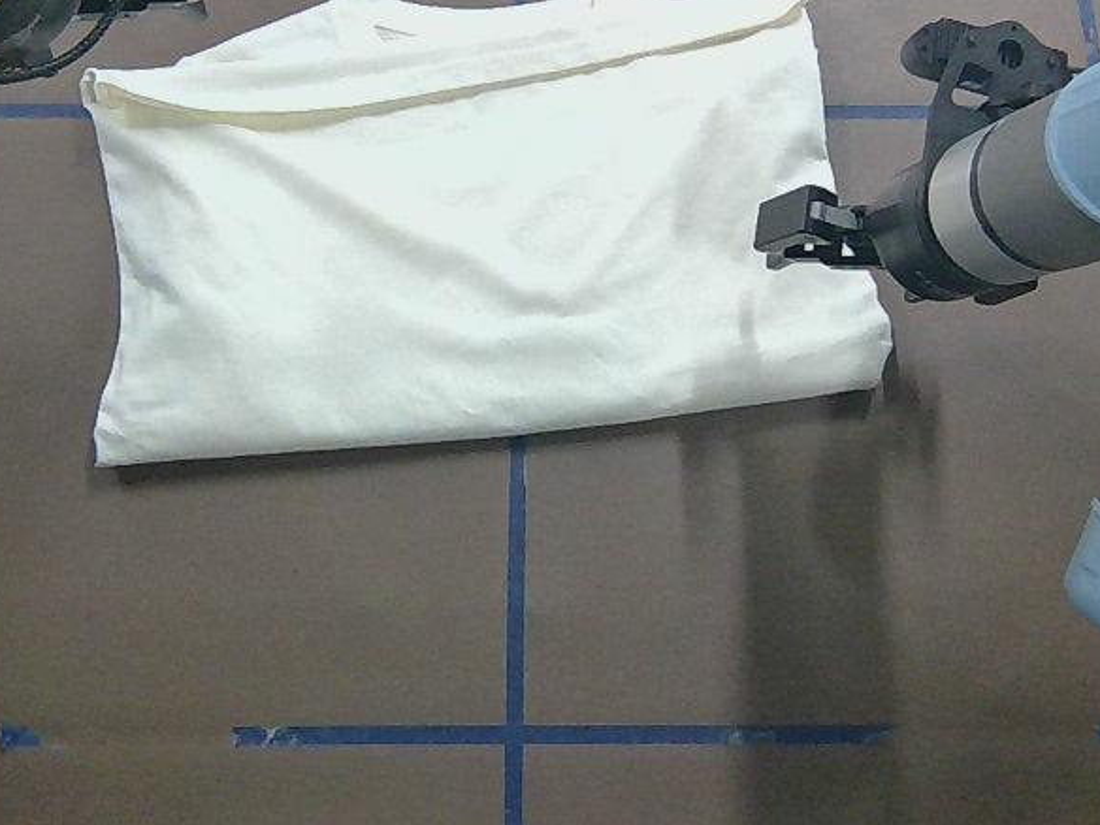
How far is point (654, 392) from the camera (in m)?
0.81
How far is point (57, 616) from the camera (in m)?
0.78
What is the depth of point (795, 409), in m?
0.83
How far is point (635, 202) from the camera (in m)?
0.86
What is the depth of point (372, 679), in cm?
76.4
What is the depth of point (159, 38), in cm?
91.9
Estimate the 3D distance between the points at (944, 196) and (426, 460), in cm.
36.1
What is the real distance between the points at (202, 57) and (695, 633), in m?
0.50
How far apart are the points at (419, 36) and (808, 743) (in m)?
0.51
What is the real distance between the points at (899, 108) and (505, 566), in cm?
40.6
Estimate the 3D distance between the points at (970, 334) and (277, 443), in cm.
44.4
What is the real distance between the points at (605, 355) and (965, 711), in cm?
29.5
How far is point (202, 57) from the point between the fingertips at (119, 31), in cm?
17.0
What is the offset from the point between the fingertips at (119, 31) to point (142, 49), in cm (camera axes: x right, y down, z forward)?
-4.4, -2.0, 18.0
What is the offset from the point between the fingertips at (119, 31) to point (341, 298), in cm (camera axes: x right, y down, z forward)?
10.7, 15.1, 10.3
